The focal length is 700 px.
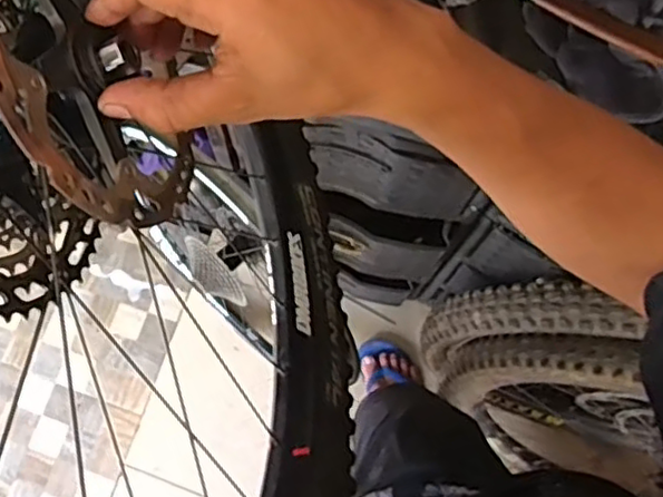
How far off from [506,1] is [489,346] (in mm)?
478

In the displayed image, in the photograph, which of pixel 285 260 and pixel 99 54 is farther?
pixel 285 260

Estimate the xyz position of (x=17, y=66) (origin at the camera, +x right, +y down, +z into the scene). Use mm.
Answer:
(-125, -72, 259)

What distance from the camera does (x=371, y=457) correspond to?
0.765 metres

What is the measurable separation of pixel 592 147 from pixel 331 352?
28.1 cm

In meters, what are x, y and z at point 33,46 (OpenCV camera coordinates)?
(-0.134, -0.091, 0.293)

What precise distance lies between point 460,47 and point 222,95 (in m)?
0.112

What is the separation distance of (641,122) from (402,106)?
1.491 ft

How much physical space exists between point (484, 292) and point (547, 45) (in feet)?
1.303

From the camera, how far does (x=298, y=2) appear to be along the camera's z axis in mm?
272

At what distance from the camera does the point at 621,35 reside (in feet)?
2.246

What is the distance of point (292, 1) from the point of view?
271 mm

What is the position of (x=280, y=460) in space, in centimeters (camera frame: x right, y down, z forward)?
(-3.8, 14.1, 49.3)

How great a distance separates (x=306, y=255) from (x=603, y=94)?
329 millimetres

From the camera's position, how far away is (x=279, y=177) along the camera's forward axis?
24.34 inches

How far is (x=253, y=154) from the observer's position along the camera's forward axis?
0.610 meters

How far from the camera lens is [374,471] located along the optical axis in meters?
0.744

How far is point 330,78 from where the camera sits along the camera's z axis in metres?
0.292

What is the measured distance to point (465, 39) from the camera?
12.93 inches
